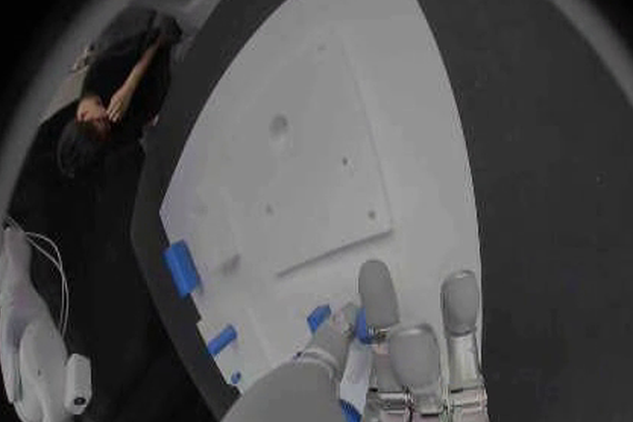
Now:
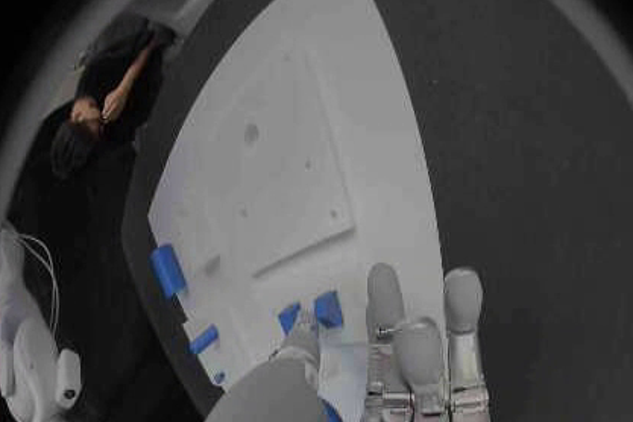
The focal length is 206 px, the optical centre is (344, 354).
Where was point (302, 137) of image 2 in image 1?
[338, 132]
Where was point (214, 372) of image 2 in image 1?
[230, 373]
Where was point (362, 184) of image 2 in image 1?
[400, 184]
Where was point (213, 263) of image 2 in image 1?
[232, 262]
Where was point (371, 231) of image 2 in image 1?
[409, 233]
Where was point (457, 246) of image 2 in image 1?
[494, 252]
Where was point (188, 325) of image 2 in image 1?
[203, 325]
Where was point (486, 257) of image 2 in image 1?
[521, 264]
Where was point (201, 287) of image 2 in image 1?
[218, 286]
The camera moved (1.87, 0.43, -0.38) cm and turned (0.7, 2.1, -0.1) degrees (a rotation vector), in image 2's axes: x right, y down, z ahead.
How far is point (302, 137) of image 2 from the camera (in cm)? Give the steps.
Match in image 1: (338, 132)
Lens distortion: too large to triangulate
Depth ~ 9.9 cm
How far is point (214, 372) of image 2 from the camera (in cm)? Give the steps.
Match in image 1: (230, 373)
Lens distortion: too large to triangulate
Depth ~ 30.4 cm
